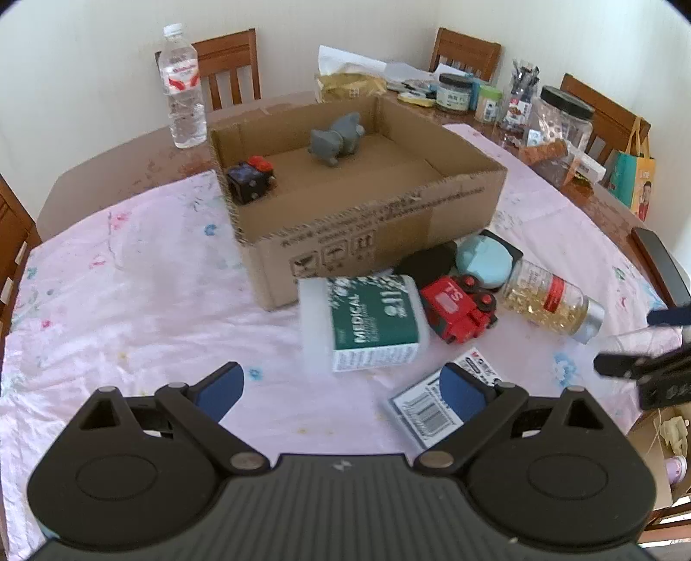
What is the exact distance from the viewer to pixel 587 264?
29.6 cm

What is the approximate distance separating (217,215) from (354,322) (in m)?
0.223

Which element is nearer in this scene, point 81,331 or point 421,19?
point 81,331

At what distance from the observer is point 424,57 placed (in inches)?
51.56

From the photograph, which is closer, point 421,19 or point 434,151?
point 434,151

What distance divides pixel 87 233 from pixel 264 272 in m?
0.304

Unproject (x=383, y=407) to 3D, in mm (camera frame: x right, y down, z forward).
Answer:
(28, 79, 206)

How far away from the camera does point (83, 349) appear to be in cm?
21.8

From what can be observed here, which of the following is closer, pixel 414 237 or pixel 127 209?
pixel 414 237

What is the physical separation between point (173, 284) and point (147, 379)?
0.314ft

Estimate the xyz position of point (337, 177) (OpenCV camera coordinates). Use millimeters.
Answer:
(-6, -132, 360)

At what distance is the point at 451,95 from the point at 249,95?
0.885 metres

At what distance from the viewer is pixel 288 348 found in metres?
0.235

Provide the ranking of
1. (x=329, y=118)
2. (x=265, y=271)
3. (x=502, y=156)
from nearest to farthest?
1. (x=265, y=271)
2. (x=329, y=118)
3. (x=502, y=156)

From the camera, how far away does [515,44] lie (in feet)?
2.872

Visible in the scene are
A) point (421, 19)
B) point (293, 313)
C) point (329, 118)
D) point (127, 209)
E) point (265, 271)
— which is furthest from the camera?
point (421, 19)

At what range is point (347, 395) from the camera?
0.212 m

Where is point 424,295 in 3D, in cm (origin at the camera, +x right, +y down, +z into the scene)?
(6.2, 0.4, 23.5)

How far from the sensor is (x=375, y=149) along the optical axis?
1.330ft

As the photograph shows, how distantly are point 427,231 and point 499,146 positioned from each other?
1.168 feet

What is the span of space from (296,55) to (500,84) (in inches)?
34.65

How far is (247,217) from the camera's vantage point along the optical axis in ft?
1.004

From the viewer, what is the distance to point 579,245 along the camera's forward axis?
0.317 meters
